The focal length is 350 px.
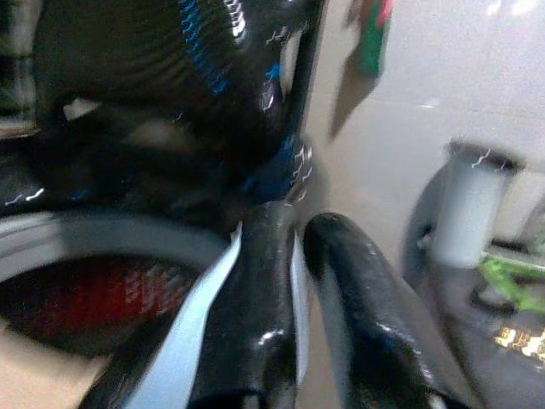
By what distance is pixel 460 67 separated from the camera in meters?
0.76

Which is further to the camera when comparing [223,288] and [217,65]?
[217,65]

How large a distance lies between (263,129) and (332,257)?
451 mm

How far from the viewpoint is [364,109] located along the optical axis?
824mm

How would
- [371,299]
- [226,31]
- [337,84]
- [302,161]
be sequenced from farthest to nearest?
1. [337,84]
2. [302,161]
3. [226,31]
4. [371,299]

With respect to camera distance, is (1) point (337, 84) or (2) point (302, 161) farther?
(1) point (337, 84)

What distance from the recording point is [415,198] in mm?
833

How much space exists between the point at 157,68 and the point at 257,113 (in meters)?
0.15

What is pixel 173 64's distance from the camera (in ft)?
1.58

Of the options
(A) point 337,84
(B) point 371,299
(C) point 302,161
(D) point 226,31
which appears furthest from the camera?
(A) point 337,84

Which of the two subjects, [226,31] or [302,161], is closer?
[226,31]

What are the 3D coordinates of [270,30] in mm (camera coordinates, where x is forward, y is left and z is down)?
(474, 4, -241)

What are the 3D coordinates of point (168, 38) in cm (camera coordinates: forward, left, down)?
(47.3, 14.5, -23.0)

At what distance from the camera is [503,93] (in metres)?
0.75

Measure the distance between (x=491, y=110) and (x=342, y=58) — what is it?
34.9 cm

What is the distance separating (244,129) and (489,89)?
590 mm

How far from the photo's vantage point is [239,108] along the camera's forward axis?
498mm

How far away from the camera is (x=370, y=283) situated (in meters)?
0.07

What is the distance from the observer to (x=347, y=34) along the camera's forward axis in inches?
31.18

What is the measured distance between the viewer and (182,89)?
0.49 metres

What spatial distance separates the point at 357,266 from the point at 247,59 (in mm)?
457

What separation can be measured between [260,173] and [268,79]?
0.461ft

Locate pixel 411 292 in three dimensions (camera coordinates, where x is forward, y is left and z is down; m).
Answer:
(0.068, -0.027, 0.017)
